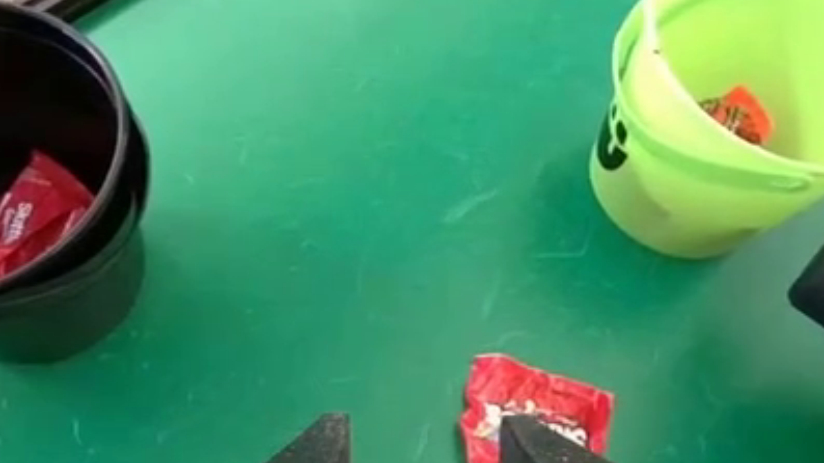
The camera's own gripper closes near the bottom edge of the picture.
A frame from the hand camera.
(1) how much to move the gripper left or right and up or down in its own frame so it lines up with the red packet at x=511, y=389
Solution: right: 66mm / down: 98mm
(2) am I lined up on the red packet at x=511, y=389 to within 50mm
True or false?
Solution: false
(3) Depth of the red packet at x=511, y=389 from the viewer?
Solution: 357mm
